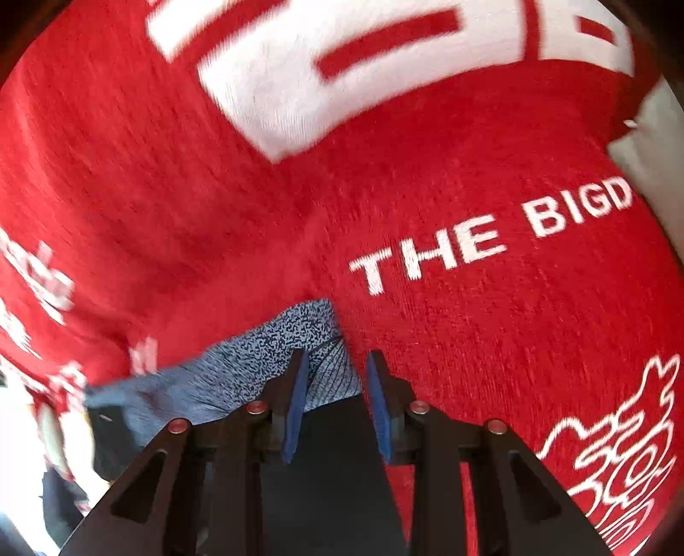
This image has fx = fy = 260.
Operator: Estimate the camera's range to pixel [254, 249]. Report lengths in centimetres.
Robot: 18.7 cm
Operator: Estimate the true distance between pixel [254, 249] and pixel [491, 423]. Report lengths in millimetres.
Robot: 179 mm
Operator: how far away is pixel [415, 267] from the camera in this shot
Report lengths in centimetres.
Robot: 15.0 cm
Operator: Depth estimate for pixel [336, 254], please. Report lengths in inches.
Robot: 6.7 in
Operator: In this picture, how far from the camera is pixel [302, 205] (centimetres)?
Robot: 17.0 cm
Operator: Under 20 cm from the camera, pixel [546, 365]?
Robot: yes
